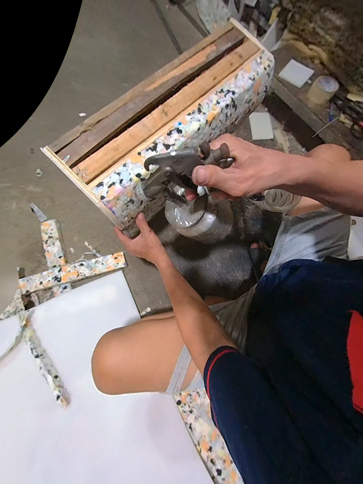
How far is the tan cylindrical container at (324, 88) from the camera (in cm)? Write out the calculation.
Endpoints: (332, 77), (311, 103)
Real span ≈ 13.6 cm
Span in the image = √((332 - 311)² + (103 - 77)²) = 33 px
Focal length ≈ 170 px
Depth = focal length × real span / span in the image = 170 × 13.6 / 33 = 70.1 cm
